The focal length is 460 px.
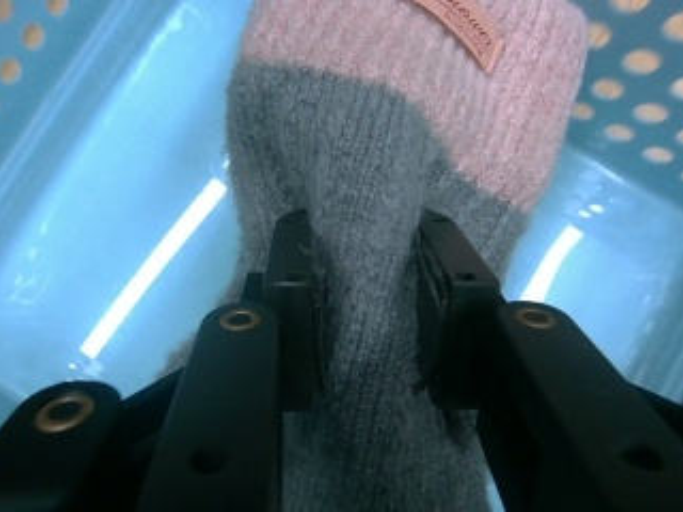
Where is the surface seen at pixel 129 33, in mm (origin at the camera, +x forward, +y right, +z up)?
(184, -86, 90)

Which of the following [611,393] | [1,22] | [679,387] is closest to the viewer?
[611,393]

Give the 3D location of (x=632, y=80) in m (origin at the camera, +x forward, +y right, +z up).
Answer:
(0.137, 0.085, 0.052)

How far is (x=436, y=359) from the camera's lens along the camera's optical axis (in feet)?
0.269

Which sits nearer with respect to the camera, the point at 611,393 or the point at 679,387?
the point at 611,393

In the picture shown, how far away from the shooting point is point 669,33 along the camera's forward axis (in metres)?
0.118

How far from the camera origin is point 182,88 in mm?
184

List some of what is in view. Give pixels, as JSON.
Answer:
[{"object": "knitted sock", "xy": [348, 137]}]

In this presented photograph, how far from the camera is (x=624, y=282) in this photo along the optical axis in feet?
0.586

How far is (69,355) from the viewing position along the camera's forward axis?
0.568ft

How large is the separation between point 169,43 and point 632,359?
219 mm

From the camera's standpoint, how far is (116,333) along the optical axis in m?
0.174

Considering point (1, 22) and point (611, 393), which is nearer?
point (611, 393)

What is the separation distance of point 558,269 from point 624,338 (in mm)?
35

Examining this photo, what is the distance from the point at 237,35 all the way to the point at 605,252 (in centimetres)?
16.8

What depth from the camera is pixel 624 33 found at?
0.125 meters

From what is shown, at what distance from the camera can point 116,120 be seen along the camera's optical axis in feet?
0.598
